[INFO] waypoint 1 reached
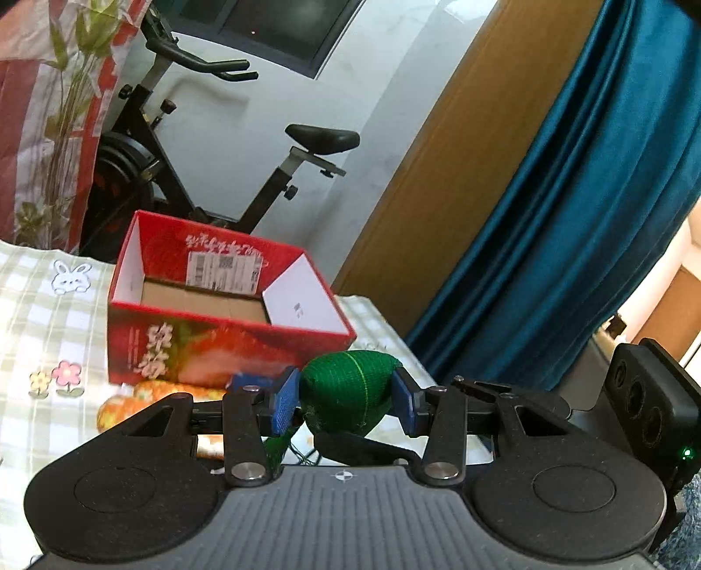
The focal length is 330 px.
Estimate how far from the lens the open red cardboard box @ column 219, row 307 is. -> 20.8 inches
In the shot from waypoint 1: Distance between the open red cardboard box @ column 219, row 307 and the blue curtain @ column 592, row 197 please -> 34.3 inches
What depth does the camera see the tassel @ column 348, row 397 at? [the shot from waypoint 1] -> 5.3 inches
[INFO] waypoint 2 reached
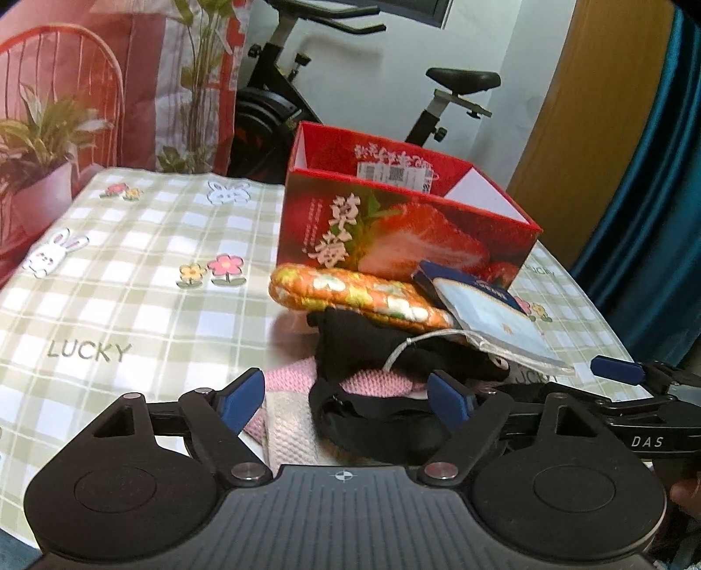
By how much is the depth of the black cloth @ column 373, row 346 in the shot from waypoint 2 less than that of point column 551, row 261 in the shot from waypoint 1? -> 18.4 inches
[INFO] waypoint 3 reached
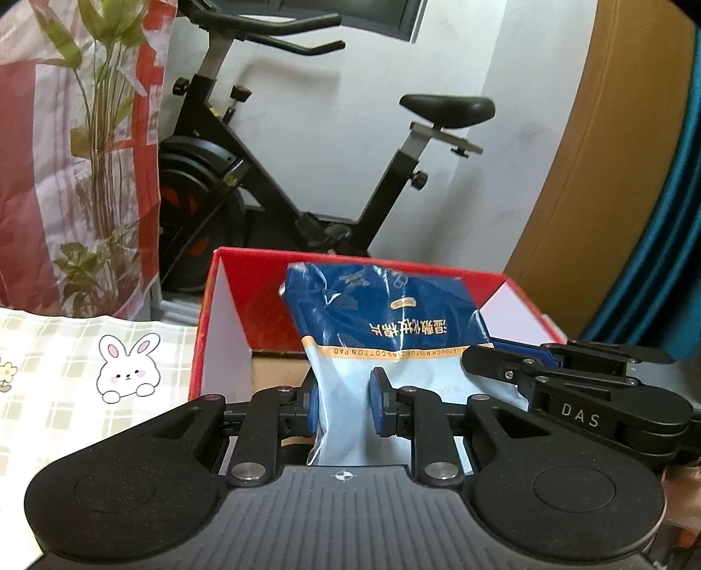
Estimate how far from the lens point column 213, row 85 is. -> 26.8 inches
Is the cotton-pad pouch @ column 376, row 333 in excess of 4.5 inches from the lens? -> yes
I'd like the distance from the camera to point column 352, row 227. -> 36.2 inches
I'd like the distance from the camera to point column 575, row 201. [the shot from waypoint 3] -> 20.2 inches
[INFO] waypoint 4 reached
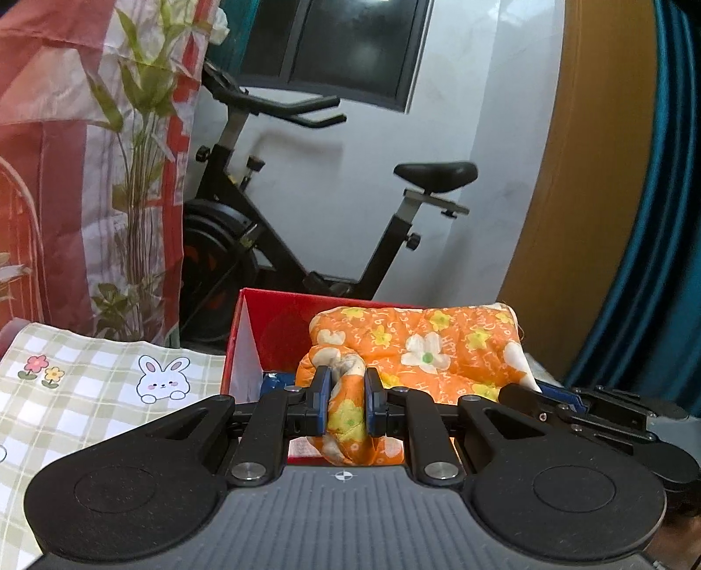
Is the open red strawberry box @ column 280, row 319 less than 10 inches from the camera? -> no
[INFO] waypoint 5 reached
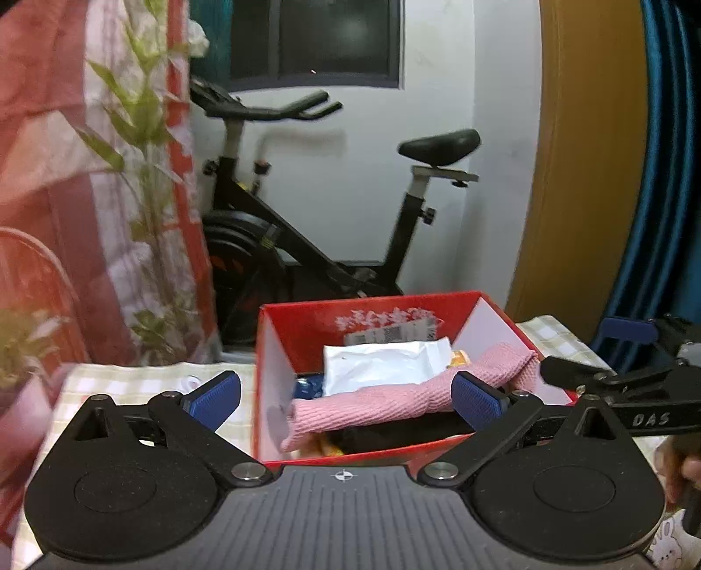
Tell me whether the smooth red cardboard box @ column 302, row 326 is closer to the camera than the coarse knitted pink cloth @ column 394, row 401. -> no
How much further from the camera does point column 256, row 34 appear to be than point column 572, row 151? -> 20.0 inches
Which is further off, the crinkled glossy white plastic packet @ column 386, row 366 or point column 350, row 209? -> point column 350, row 209
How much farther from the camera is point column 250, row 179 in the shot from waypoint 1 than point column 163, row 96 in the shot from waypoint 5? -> 26.8 inches
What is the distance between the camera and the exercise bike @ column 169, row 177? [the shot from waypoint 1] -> 37.2 inches
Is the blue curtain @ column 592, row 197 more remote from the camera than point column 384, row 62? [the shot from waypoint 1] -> no
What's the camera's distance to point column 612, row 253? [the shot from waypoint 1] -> 22.7 inches
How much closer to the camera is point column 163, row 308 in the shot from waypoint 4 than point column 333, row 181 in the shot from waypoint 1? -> 20.9 inches
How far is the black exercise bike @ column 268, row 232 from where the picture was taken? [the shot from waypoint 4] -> 38.8 inches
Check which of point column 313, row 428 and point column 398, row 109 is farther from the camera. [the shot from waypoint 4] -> point column 398, row 109
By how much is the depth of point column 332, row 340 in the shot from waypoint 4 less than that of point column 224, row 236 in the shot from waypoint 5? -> 30.8 inches
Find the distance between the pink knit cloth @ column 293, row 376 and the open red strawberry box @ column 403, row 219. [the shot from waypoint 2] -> 7.6 inches
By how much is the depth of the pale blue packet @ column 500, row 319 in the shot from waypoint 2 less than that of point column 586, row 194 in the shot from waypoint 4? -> 10.6 inches
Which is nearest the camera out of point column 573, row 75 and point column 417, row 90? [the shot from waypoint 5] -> point column 573, row 75
